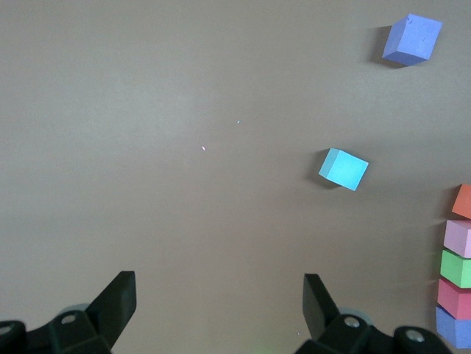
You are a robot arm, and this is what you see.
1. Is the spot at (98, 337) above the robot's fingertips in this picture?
No.
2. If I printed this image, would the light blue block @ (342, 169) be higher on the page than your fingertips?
Yes.
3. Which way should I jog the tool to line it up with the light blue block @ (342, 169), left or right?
Right.
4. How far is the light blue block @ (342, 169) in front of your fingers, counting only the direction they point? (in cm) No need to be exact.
37 centimeters.
